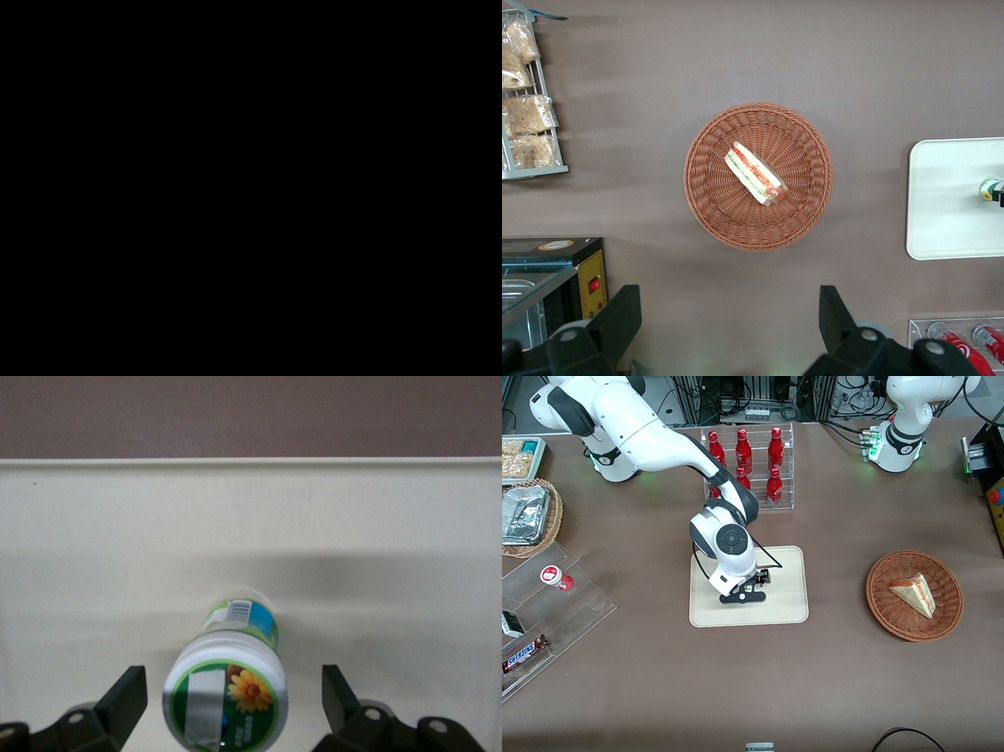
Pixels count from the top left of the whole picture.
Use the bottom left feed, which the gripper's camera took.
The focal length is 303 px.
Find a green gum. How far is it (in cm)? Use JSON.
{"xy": [228, 698], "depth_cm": 12.6}
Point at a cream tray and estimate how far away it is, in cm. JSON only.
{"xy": [117, 533], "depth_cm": 20.1}
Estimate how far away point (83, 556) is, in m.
0.204
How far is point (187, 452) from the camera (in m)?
0.193
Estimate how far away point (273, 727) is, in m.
0.128
